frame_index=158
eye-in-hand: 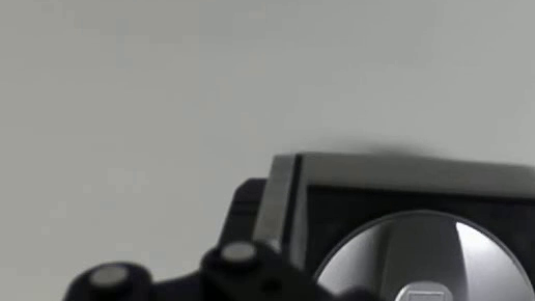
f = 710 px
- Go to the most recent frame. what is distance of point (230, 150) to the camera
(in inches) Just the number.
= 9.0
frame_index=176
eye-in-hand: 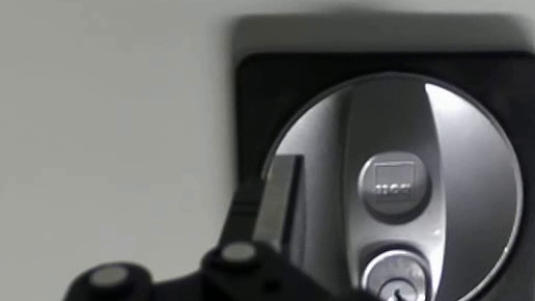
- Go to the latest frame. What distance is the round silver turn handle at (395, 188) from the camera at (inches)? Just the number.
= 7.4
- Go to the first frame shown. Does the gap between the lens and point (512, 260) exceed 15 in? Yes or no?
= No
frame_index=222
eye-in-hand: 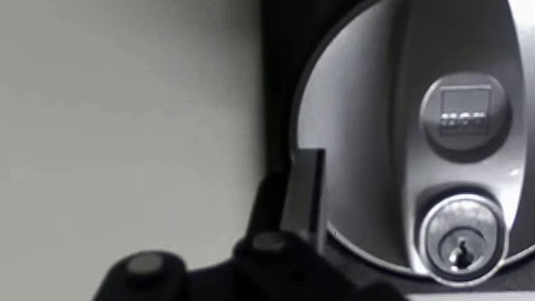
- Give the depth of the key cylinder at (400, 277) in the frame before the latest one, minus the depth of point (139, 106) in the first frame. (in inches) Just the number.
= -1.5
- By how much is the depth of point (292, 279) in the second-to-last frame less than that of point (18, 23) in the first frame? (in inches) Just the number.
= 4.7
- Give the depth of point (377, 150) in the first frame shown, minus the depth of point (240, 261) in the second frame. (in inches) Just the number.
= 4.3
